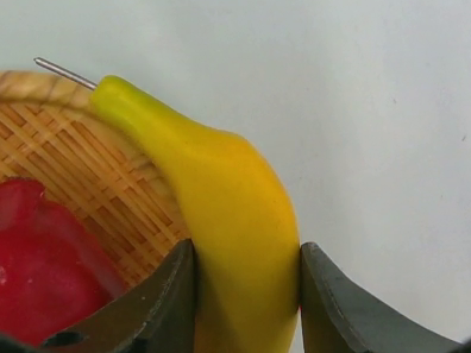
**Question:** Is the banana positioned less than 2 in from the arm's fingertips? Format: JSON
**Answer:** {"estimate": true}

